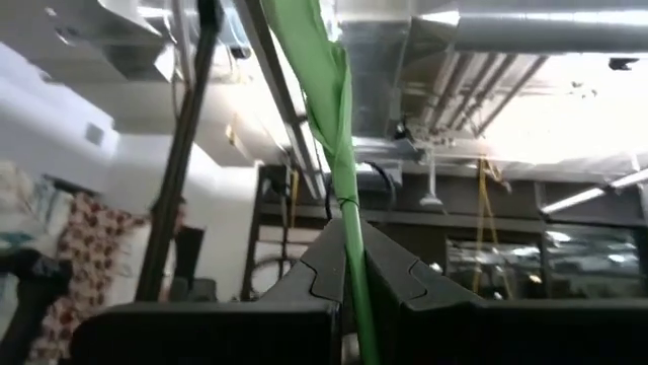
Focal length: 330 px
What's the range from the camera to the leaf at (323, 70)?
0.10 m.
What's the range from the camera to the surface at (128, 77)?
2.68 m.
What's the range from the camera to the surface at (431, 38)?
1.92 m.
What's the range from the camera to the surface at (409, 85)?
3.05 m.
